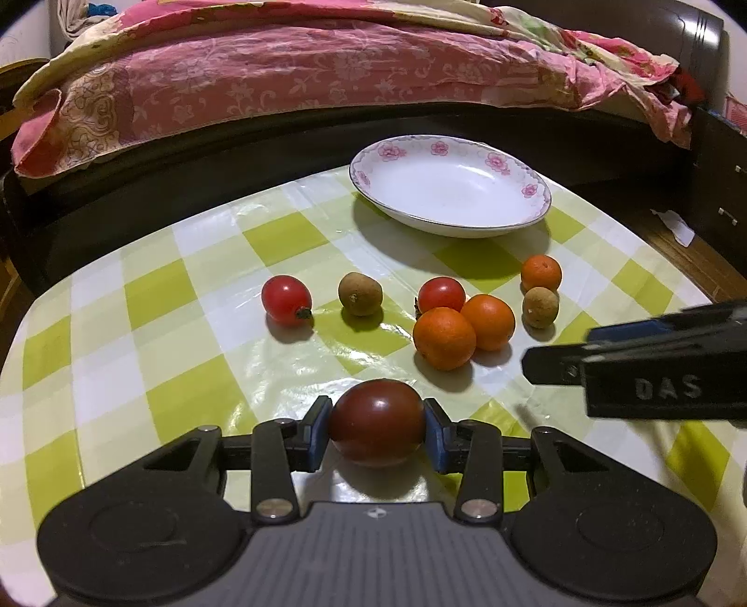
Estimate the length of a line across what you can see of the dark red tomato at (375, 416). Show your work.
Real span ≈ 3.4 cm
Edges: (372, 379), (381, 466)
Span in the image = √((381 - 372)² + (466 - 379)²) = 87 px
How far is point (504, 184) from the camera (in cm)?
31.6
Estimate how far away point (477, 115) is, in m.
0.39
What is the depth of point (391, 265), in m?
0.25
